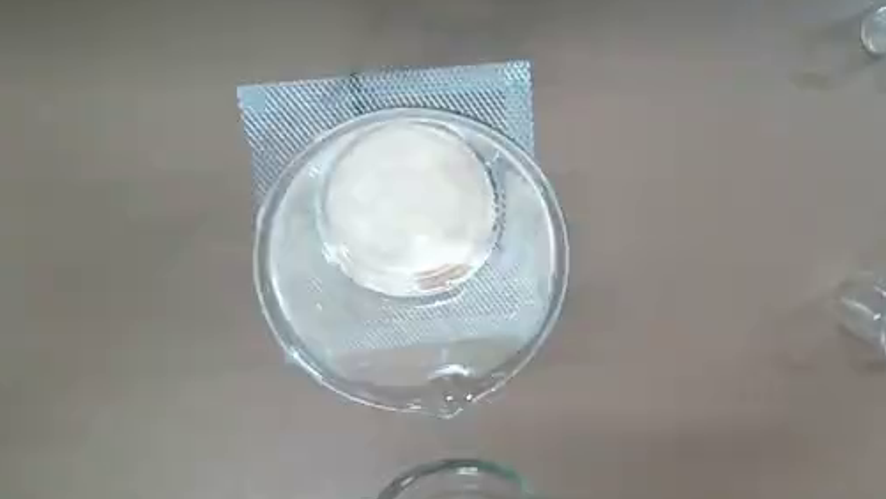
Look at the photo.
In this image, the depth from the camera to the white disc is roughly 306mm.
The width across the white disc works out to 77mm.
